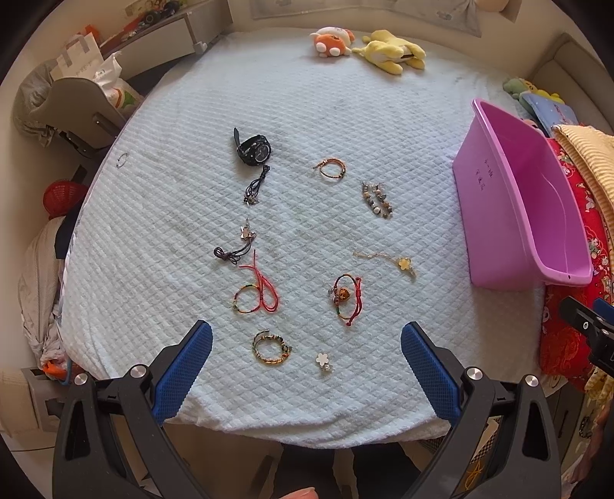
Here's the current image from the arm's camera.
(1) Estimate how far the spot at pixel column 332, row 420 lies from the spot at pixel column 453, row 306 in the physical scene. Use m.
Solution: 0.280 m
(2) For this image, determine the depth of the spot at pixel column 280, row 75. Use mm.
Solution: 562 mm
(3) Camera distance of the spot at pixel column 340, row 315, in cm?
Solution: 35.6 cm
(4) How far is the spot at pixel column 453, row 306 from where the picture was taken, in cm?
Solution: 35.3 cm
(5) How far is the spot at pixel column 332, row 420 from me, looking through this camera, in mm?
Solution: 301 mm
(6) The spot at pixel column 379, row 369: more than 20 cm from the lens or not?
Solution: Yes
